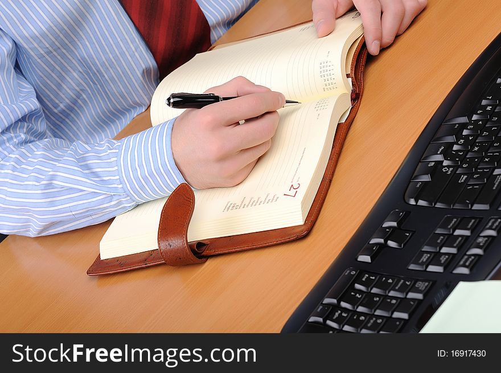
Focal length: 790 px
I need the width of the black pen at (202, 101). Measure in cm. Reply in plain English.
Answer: 1.2 cm, roughly.
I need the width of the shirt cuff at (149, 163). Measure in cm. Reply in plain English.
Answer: 7.3 cm, roughly.
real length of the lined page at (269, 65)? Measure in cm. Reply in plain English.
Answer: 22.7 cm end to end.
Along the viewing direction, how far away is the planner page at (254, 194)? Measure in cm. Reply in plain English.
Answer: Its depth is about 70.9 cm.
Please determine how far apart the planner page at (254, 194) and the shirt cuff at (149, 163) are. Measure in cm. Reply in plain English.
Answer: ~12.3 cm
